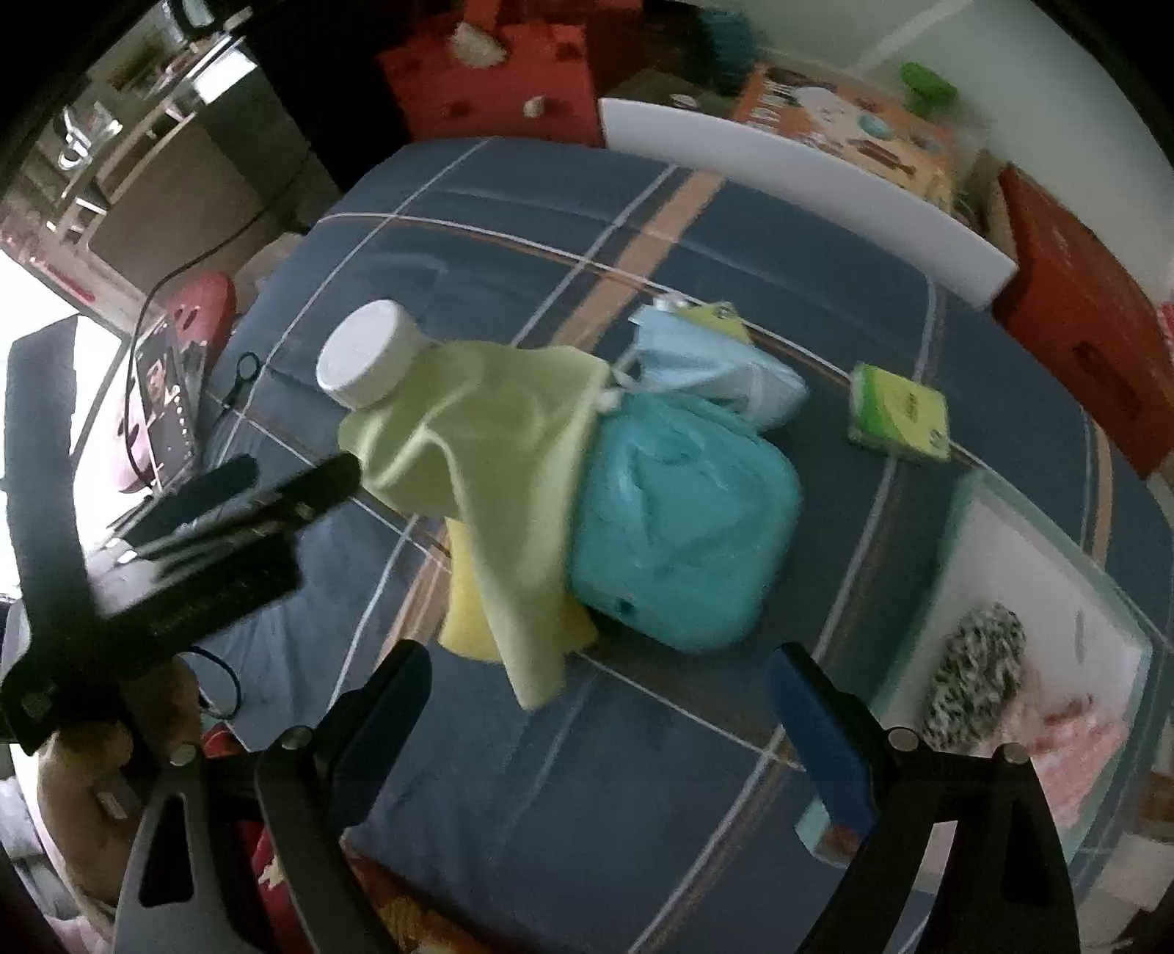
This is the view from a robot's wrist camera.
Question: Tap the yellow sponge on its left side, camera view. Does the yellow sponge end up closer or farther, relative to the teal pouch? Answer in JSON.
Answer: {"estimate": "closer"}

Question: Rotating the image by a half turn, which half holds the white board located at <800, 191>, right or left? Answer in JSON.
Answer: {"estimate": "left"}

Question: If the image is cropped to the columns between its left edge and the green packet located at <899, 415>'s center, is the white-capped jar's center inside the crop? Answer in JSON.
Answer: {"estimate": "yes"}

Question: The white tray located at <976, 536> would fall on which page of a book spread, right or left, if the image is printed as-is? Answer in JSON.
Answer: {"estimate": "right"}

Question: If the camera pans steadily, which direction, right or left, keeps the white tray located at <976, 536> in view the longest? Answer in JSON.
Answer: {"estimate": "right"}

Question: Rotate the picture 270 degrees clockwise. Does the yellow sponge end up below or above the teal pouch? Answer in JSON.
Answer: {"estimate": "below"}

